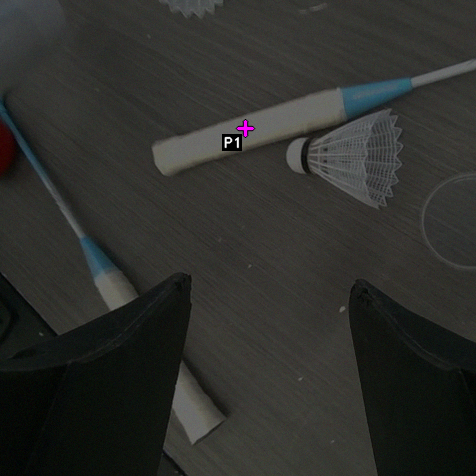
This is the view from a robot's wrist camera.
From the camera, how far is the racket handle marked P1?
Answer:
29.8 centimetres.
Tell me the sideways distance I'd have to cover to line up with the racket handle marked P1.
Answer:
2.1 centimetres left.
